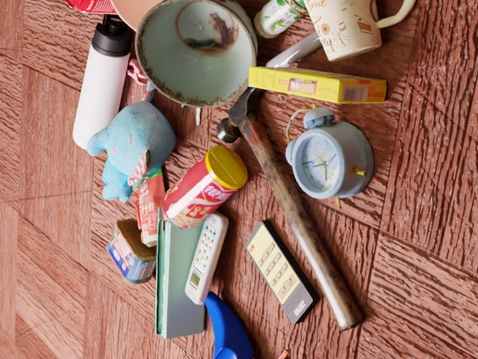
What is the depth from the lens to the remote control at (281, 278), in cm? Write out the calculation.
Opposite edges: (255, 227), (307, 312)
True span across the view ≈ 13.1 cm
Span in pixels = sqrt((307 - 255)^2 + (312 - 227)^2) = 100 px
Focal length ≈ 770 px
Depth = focal length * true span / span in pixels = 770 * 13.1 / 100 = 100.9 cm
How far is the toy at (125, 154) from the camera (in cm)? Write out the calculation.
Opposite edges: (101, 194), (174, 131)
True span across the view ≈ 14.9 cm
Span in pixels = sqrt((174 - 101)^2 + (194 - 131)^2) = 96 px
Depth = focal length * true span / span in pixels = 770 * 14.9 / 96 = 119.5 cm
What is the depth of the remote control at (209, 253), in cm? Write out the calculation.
Opposite edges: (219, 213), (192, 302)
True span across the view ≈ 13.4 cm
Span in pixels = sqrt((219 - 192)^2 + (302 - 213)^2) = 93 px
Depth = focal length * true span / span in pixels = 770 * 13.4 / 93 = 110.9 cm
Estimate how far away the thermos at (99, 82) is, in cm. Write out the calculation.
Opposite edges: (112, 15), (85, 149)
True span across the view ≈ 22.7 cm
Span in pixels = sqrt((112 - 85)^2 + (149 - 15)^2) = 137 px
Depth = focal length * true span / span in pixels = 770 * 22.7 / 137 = 127.6 cm
